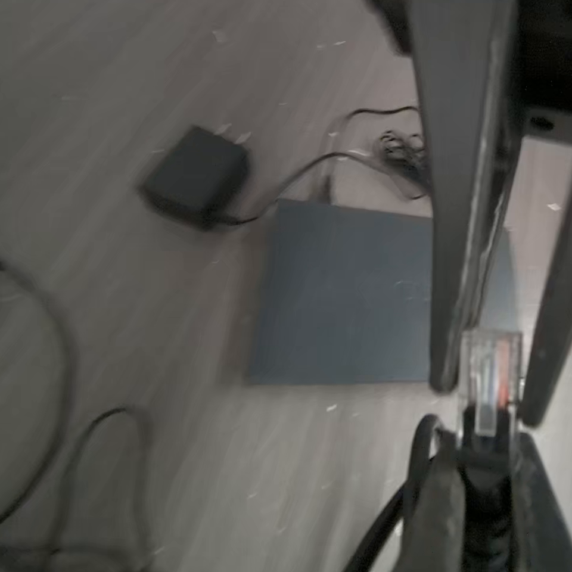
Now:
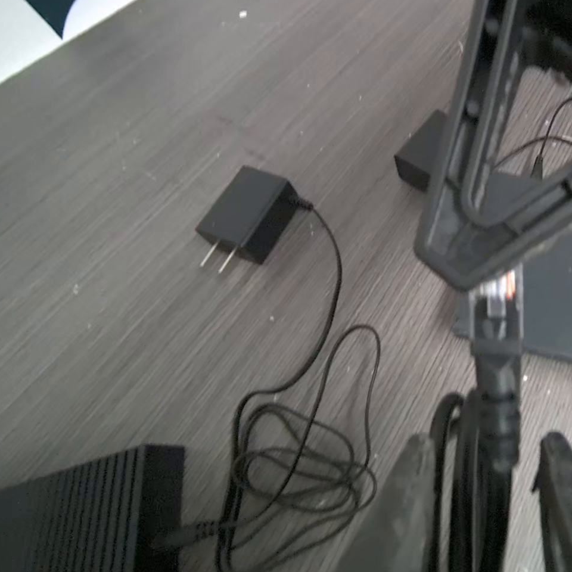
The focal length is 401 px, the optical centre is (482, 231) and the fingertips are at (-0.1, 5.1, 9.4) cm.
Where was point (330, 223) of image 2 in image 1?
[40, 282]
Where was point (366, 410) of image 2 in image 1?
[137, 505]
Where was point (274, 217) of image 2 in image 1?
out of view
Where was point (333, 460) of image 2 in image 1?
out of view
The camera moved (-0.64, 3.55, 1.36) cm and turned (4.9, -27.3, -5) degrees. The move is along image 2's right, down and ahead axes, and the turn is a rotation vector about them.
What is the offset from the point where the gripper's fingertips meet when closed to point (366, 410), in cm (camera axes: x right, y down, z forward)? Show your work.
In image 1: (137, 505)
Lens distortion: small
Corrected for the turn = (137, 505) rotated by (-4.9, 27.3, 5) degrees = (360, 466)
Shift in y = 466 - 410 = 56 px
Pixels from centre = 466 - 231 = 235 px
Depth = (focal length * move down - pixels from centre * move ahead) / shift = (401 * 3.55 - 235 * 1.36) / 56 = (1423.55 - 319.6) / 56 = 1103.95 / 56 = 19.7 cm
Right of the camera ≈ -5.7 cm
Down from the camera ≈ 8.2 cm
From the fingertips = (right, down, depth) - fingertips = (-5.7, 8.2, 19.7) - (-0.1, 5.1, 9.4) = (-5.6, 3.1, 10.3) cm
Between the fingers? no
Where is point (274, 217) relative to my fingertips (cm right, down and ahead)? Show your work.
In image 1: out of view, so can't triangulate
Depth ≈ 25.4 cm
Right of the camera = (x - centre x) * depth / focal length = (274 - 482) * 25.4 / 401 = -13.2 cm
Down from the camera = (y - centre y) * depth / focal length = (217 - 231) * 25.4 / 401 = -0.9 cm
From the fingertips = (right, down, depth) - fingertips = (-13.2, -0.9, 25.4) - (-0.1, 5.1, 9.4) = (-13.1, -6.0, 16.0) cm
Between the fingers? no
